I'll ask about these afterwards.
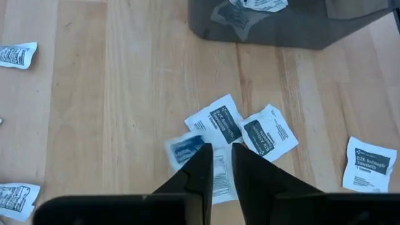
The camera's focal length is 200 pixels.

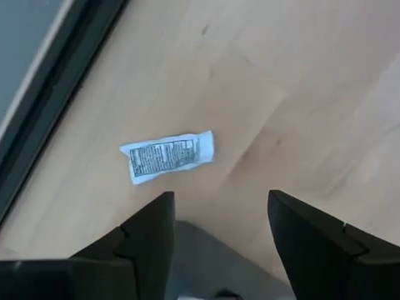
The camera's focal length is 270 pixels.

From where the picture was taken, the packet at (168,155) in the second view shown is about 17.7 cm away.
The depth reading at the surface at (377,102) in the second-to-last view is 24.0 cm.
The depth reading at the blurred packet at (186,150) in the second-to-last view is 19.3 cm.
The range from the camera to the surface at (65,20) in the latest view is 14.8 cm.
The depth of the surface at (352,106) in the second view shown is 18.3 cm.
